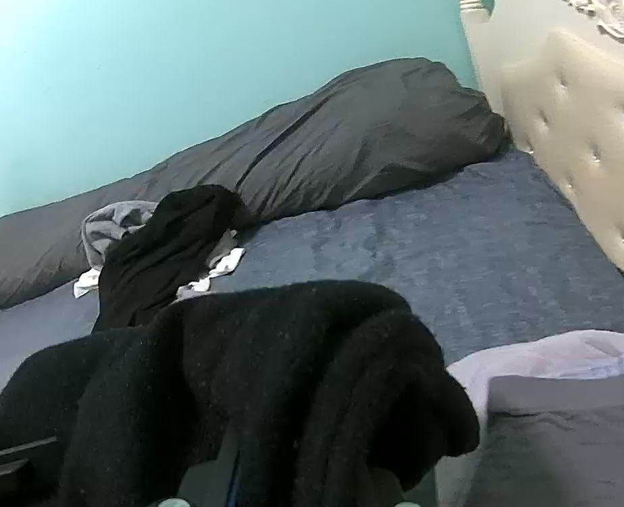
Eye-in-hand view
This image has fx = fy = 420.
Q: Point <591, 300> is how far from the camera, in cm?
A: 50.9 centimeters.
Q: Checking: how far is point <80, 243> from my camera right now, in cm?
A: 109.4 centimeters.
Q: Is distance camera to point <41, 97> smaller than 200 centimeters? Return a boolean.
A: True
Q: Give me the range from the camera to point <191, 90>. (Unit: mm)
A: 1122 millimeters.
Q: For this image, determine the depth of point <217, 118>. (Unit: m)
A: 1.163 meters.
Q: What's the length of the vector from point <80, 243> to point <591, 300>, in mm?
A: 1237 millimeters.
